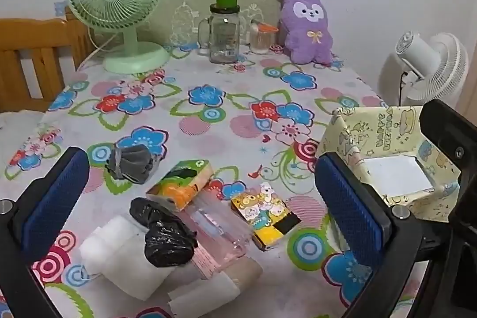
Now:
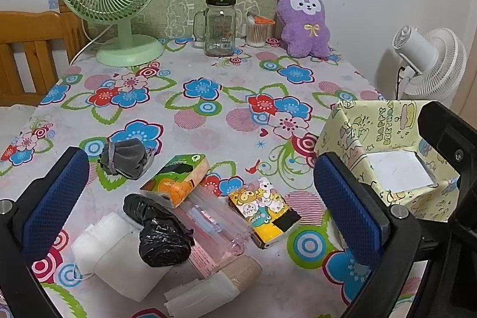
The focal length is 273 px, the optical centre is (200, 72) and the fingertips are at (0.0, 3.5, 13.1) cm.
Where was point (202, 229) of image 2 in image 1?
[206, 232]
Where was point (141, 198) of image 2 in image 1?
[146, 202]
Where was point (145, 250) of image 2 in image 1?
[150, 251]
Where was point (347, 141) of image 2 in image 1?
[345, 147]
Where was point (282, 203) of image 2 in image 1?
[283, 207]
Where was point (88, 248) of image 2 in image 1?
[96, 249]
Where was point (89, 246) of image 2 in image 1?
[96, 248]
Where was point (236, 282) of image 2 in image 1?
[238, 282]
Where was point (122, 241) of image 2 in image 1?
[128, 243]
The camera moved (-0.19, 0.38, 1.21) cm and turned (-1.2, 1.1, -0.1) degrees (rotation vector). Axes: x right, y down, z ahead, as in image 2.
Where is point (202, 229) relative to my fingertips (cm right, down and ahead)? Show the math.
Match in image 1: (206, 232)
Lens distortion: too large to triangulate
Estimated depth ≈ 23.4 cm
Right of the camera ≈ 0.2 cm
Down from the camera ≈ 15.3 cm
From the fingertips = (right, down, depth) − fingertips = (0.2, 15.3, 23.4) − (0.0, 3.5, 13.1) = (0.2, 11.8, 10.3) cm
Between the fingers? no
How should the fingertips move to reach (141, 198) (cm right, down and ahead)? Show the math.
Match in image 1: (146, 202)
Lens distortion: too large to triangulate
Estimated depth ≈ 25.5 cm
Right of the camera ≈ -6.2 cm
Down from the camera ≈ 13.0 cm
From the fingertips = (right, down, depth) − fingertips = (-6.2, 13.0, 25.5) − (0.0, 3.5, 13.1) = (-6.2, 9.5, 12.4) cm
Between the fingers? no
